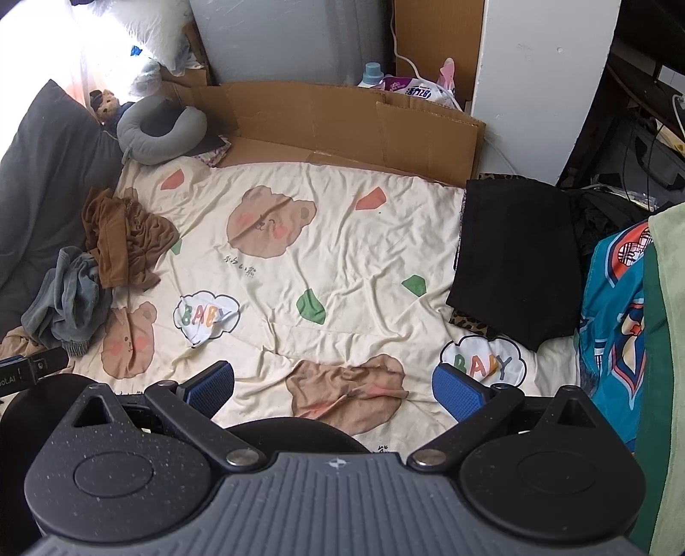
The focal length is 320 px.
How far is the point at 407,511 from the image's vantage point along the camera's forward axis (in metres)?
0.04

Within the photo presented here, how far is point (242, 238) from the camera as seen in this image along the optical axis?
70.2 cm

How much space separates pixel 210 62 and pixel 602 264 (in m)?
1.12

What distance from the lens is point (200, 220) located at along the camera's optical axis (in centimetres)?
74.9

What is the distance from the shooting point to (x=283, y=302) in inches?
24.71

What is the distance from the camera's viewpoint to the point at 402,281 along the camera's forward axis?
612 millimetres

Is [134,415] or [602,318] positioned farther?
[602,318]

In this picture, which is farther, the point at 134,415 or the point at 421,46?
the point at 421,46

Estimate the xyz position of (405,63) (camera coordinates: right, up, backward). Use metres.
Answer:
(0.187, 0.623, -0.700)

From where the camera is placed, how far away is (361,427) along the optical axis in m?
0.49

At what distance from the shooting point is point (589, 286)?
18.31 inches

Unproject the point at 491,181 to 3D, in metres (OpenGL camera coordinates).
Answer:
(0.325, 0.229, -0.590)

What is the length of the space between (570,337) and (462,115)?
50.6 centimetres

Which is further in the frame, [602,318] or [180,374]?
[180,374]

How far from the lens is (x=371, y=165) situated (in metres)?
0.78

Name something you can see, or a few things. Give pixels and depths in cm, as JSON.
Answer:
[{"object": "folded black garment", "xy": [514, 256], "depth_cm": 51.3}]

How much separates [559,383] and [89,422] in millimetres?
656

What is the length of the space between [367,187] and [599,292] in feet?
1.84
